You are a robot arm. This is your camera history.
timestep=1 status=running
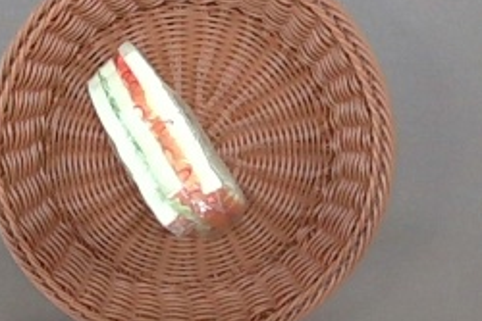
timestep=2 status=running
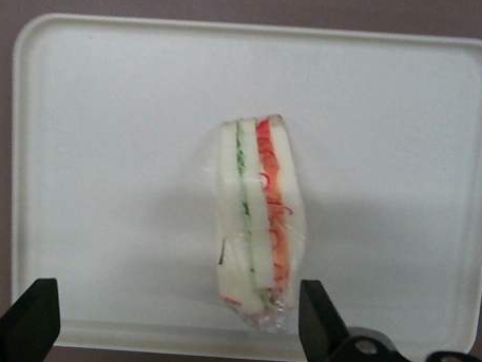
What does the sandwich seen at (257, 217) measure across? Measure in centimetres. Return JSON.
{"result_cm": 6.2}
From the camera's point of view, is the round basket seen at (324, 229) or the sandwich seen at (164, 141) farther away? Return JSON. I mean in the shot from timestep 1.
{"result": "round basket"}
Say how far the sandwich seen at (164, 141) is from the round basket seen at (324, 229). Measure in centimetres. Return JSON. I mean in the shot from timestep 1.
{"result_cm": 15.6}
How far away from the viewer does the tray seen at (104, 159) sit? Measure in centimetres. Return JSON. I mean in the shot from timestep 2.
{"result_cm": 32.7}
